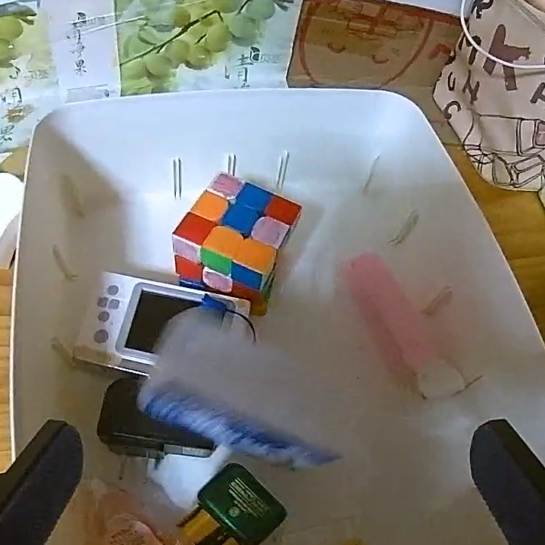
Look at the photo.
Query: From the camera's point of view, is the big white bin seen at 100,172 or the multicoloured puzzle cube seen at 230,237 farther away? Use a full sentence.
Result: Of the two, the multicoloured puzzle cube seen at 230,237 and the big white bin seen at 100,172, the farther is the big white bin.
